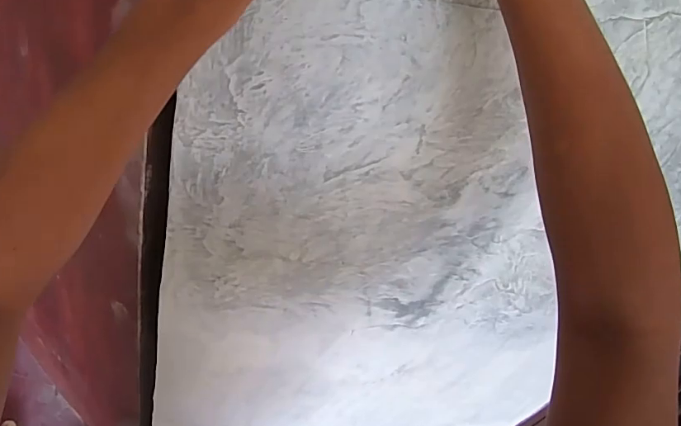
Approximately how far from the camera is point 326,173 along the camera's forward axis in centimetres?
42.4

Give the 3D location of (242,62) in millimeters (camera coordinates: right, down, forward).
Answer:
(-70, -109, 352)

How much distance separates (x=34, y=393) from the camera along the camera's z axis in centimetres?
138.3

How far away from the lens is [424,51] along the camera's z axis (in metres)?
0.349

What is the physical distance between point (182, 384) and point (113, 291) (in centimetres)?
19.5

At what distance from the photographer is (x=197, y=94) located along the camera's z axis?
1.215 ft

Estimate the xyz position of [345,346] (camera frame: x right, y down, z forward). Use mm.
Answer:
(12, 165, 617)

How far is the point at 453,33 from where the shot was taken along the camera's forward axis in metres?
0.340

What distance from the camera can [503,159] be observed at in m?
0.424

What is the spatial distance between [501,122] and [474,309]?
0.254 metres

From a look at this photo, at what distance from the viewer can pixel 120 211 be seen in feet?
1.610

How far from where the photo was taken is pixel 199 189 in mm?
436

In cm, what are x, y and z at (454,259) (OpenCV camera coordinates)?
(11.7, 4.9, 51.0)

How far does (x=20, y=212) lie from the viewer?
234 mm
